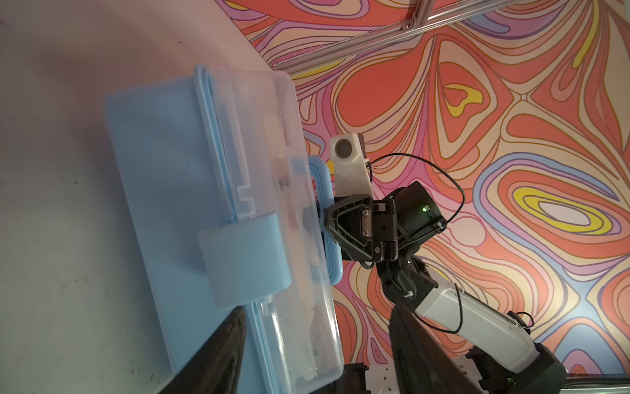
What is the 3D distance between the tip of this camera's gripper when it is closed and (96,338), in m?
0.18

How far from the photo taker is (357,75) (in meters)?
0.70

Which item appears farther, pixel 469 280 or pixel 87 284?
pixel 469 280

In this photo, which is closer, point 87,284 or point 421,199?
point 87,284

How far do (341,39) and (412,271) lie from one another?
659 millimetres

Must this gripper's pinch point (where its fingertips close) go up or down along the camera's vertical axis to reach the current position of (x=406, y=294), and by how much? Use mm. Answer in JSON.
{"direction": "down", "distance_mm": 80}

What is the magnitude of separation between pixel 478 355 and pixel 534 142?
1.864 feet

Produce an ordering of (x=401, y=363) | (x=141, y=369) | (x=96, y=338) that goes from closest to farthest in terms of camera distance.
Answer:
(x=401, y=363) → (x=96, y=338) → (x=141, y=369)

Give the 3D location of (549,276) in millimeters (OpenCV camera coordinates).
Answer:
(655, 220, 618)

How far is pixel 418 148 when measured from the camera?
67.3cm

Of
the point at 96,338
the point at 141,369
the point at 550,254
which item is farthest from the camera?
the point at 550,254

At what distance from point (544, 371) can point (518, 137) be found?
55.3 cm

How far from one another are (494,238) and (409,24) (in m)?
0.64

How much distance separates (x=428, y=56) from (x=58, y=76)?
2.578ft

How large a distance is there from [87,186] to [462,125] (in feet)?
2.60

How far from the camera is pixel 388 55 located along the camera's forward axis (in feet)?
2.24

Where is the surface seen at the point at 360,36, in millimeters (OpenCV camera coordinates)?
(131, -449, 676)

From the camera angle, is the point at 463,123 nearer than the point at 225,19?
No

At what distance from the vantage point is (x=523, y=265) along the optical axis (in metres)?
0.63

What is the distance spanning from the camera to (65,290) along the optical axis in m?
0.15

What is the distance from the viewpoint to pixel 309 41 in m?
0.65

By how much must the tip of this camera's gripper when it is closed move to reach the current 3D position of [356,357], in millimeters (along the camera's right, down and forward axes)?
(134, 467, 651)

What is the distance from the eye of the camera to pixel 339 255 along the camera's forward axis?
0.21 metres

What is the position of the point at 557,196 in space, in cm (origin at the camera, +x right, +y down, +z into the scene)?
(66.1, 0.7, 60.4)

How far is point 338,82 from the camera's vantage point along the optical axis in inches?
28.23

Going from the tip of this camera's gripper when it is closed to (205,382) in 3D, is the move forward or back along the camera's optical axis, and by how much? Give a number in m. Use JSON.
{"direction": "back", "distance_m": 0.033}

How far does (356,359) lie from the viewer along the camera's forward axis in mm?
745
